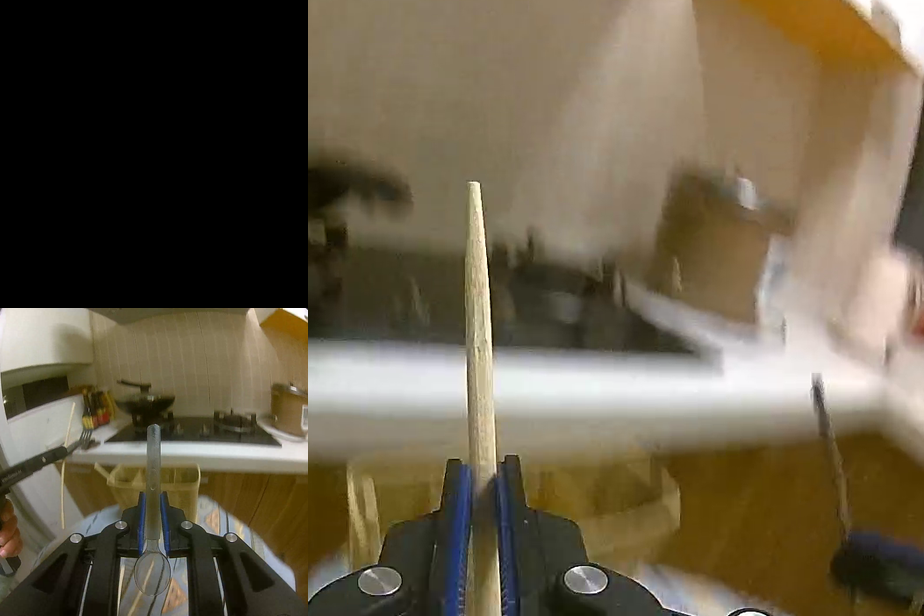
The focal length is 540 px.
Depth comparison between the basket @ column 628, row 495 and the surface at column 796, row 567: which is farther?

The surface at column 796, row 567 is farther.

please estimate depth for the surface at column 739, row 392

Depth: 641mm.

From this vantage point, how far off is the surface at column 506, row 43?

Roughly 889mm.

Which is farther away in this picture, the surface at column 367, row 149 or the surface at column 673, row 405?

Probably the surface at column 367, row 149.

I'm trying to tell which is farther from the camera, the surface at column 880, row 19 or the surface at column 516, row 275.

Probably the surface at column 880, row 19.

